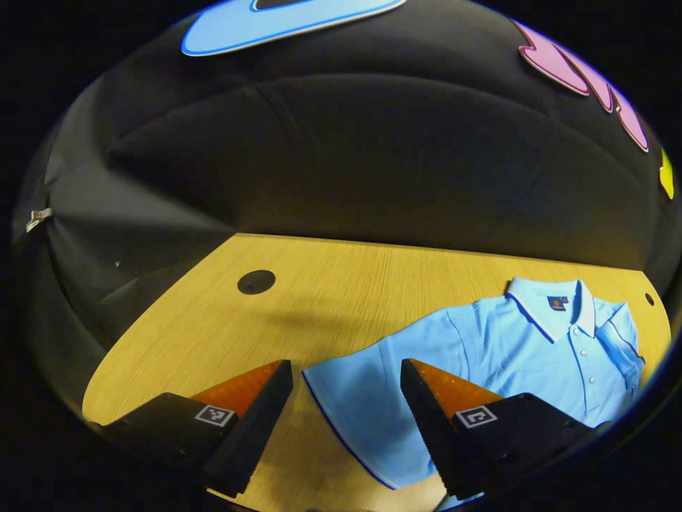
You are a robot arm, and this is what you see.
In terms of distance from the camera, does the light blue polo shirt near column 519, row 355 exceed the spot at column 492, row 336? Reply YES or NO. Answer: NO
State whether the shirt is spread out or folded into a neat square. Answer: Mostly spread out
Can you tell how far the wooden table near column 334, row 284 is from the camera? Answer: approx. 257 millimetres
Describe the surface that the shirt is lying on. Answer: The shirt is lying on a flat surface with a light wood grain.
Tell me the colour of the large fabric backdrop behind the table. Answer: The backdrop is black.
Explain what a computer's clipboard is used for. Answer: It temporarily holds copied or cut data so that it can be pasted elsewhere.
